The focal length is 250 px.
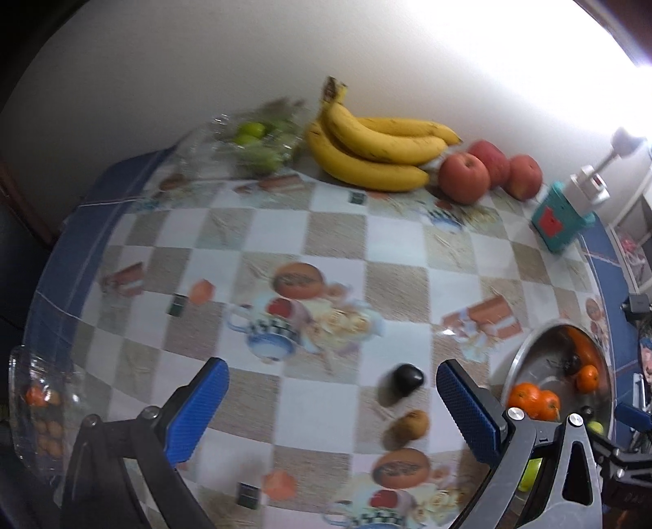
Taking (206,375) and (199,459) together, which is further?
(199,459)

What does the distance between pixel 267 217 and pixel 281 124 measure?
0.175m

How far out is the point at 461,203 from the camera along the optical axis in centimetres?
30.2

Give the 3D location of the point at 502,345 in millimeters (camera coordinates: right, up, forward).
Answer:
(182, -62, 215)

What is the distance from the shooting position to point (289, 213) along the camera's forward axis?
11.22 inches

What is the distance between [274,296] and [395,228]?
153 mm

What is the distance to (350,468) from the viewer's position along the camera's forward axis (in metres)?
0.169

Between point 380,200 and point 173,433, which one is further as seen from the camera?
point 380,200

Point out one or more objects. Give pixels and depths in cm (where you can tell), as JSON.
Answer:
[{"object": "dark plum", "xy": [404, 379], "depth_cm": 18.7}, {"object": "clear plastic tray", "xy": [37, 411]}, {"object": "small brown fruit", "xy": [412, 423], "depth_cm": 16.8}, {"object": "bowl", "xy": [526, 358], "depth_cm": 19.2}, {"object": "lamp", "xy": [564, 218]}]

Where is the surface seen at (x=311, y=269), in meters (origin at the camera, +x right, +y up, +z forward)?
(-0.019, 0.017, 0.252)

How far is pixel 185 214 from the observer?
29.0 cm

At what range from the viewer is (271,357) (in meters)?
0.214

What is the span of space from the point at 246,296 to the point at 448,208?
271 millimetres

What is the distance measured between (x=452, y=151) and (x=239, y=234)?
1.174 ft

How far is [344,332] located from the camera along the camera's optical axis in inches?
8.85

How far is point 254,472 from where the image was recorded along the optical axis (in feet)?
0.538

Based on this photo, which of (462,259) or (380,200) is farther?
(380,200)

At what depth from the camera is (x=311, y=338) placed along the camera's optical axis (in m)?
0.222
